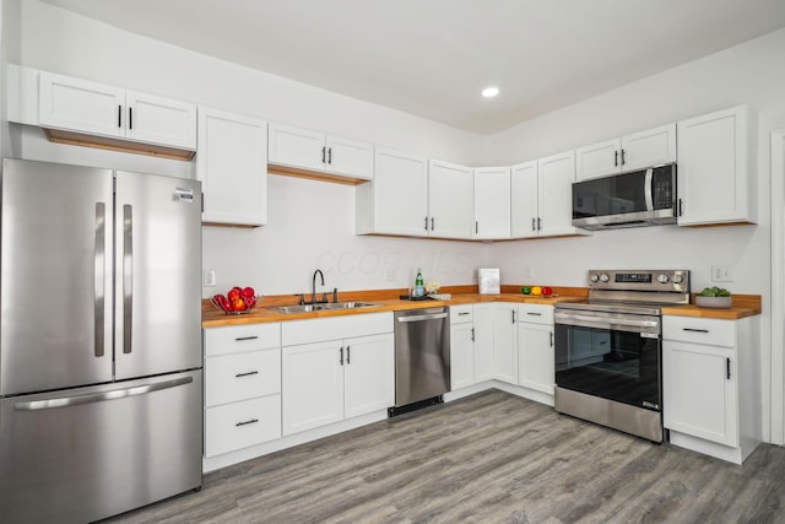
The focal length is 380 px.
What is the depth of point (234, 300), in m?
2.69
